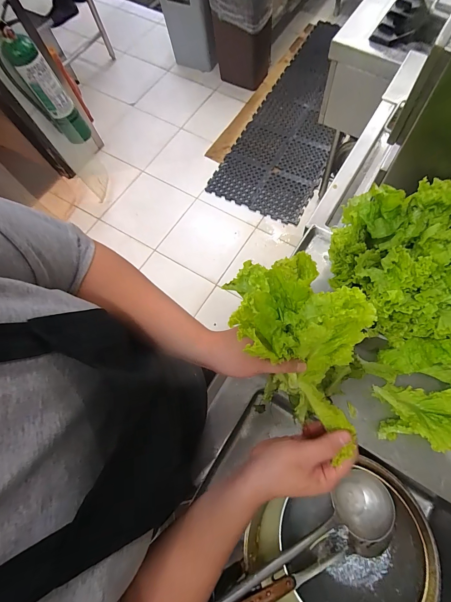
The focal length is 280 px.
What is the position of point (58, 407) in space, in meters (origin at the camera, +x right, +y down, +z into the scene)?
(-0.125, 0.082, 0.229)

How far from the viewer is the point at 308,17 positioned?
80.41 inches

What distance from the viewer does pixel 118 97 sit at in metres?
1.920

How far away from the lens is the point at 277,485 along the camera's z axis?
0.940 ft

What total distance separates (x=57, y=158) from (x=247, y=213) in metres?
1.065

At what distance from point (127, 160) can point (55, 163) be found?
37.4 cm

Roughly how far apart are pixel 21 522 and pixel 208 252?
4.619 ft

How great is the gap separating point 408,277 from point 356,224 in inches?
4.29

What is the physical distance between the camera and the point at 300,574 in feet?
1.789

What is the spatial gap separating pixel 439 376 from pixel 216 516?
1.309 feet

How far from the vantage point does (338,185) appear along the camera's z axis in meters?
0.663

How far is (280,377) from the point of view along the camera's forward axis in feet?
1.141

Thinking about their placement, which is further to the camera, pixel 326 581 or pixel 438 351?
pixel 326 581

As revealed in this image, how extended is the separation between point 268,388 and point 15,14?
66.12 inches

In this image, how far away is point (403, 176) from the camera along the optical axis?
1.558ft

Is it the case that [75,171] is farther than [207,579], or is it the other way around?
[75,171]

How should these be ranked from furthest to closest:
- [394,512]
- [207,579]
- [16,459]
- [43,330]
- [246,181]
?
[246,181], [394,512], [207,579], [43,330], [16,459]

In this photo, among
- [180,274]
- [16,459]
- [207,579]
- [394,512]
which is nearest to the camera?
[16,459]

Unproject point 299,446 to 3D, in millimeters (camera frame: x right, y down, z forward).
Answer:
(79, 152, 287)

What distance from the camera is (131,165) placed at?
1768 mm

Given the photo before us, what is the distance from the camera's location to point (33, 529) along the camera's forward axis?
0.201 m

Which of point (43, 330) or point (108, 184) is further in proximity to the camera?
point (108, 184)

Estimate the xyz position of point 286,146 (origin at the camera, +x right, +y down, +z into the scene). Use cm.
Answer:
(38.6, -94.0, 171.2)
